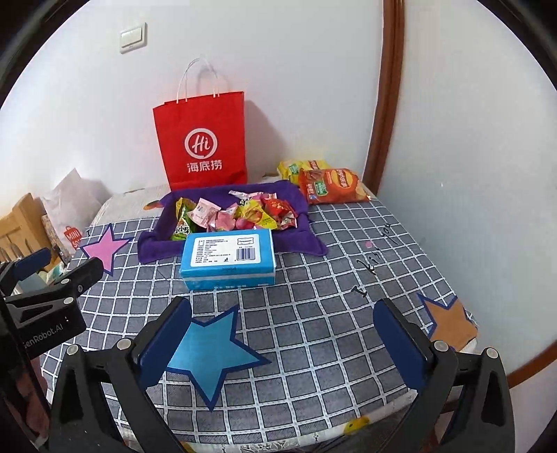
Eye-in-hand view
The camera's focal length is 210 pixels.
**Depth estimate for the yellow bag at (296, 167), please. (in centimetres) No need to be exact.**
60 cm.

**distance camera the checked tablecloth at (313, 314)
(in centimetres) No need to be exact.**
32 cm.

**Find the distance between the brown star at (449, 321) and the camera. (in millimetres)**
292 mm.

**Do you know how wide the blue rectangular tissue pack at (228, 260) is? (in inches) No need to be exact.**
4 in.

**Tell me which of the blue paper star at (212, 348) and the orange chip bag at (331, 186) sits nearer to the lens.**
The blue paper star.

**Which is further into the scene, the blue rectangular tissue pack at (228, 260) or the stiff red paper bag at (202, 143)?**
The stiff red paper bag.

